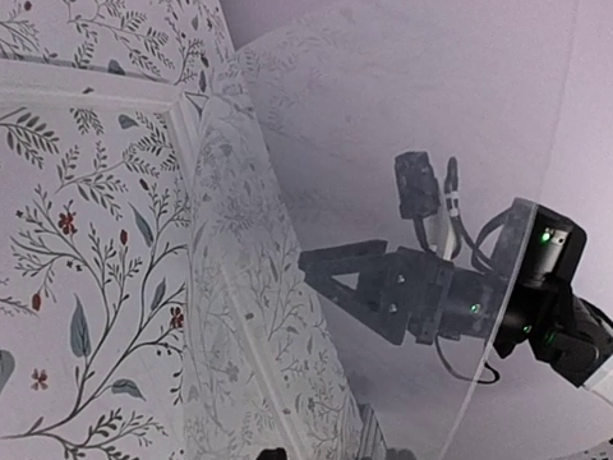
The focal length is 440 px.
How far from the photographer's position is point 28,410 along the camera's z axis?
16.0cm

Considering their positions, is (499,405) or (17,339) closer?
(17,339)

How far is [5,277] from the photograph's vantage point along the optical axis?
171mm

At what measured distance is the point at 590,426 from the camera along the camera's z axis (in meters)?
0.589

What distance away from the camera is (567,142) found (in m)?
0.520

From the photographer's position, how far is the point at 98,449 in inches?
7.45

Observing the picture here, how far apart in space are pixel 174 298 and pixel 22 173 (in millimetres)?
140

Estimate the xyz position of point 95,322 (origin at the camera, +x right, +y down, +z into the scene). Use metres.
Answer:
(-0.118, 0.050, 0.219)

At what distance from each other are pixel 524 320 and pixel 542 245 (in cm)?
6.9

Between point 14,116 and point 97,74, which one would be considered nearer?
point 14,116

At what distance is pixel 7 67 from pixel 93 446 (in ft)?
0.668

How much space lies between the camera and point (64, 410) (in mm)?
179

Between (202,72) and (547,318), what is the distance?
41.0 cm

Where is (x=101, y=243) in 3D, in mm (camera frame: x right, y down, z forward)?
(-123, 7, 241)

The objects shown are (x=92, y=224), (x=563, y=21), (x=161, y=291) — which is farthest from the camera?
(x=563, y=21)

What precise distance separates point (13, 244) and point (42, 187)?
4.0 cm

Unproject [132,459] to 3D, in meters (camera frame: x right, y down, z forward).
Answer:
(-0.099, 0.126, 0.207)

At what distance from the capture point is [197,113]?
1.317 ft

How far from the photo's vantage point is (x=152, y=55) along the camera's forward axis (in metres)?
0.345

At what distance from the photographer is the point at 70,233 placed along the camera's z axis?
0.220 metres

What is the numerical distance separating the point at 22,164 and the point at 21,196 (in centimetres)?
1.8

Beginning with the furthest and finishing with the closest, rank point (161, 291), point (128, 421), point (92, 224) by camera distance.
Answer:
point (161, 291) > point (92, 224) > point (128, 421)

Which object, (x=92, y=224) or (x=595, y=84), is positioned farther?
(x=595, y=84)
